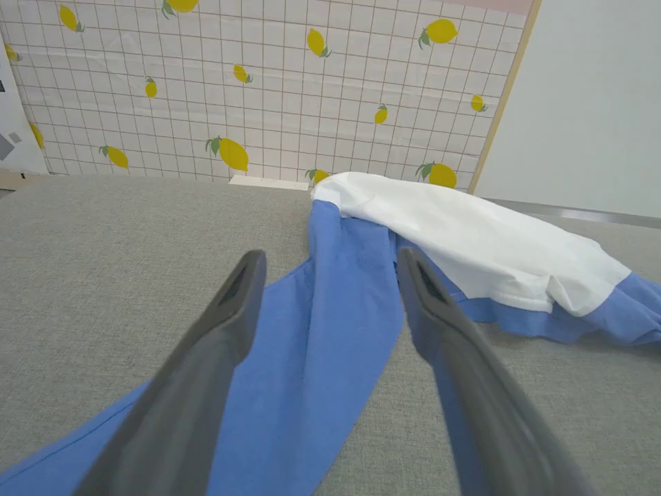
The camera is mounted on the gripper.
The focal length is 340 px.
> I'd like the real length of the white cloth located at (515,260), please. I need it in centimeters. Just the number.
26
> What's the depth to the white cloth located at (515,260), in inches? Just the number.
10
